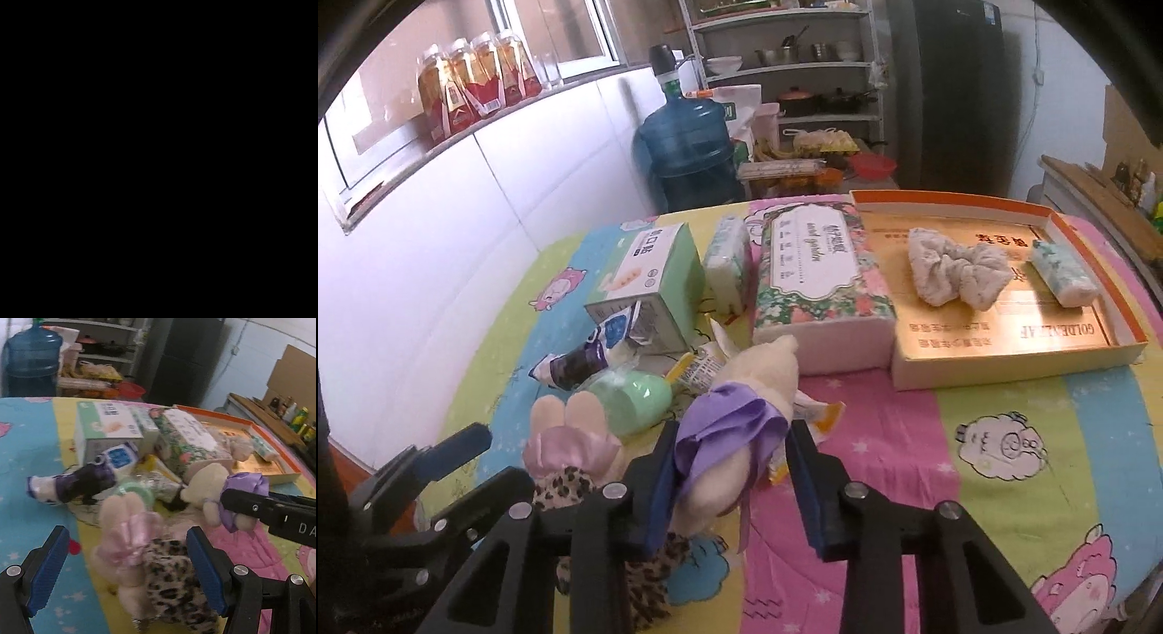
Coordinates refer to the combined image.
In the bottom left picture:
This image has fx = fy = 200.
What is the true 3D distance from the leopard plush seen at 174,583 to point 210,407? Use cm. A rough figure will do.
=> Approximately 238 cm.
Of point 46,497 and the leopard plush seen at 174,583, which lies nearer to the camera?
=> The leopard plush seen at 174,583, it seems.
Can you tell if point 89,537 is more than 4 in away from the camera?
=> yes
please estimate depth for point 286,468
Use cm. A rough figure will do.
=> 48 cm, roughly.
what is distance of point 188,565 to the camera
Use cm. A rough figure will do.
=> I'd say 14 cm.
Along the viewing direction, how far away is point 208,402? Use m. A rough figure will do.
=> It's about 2.27 m away.
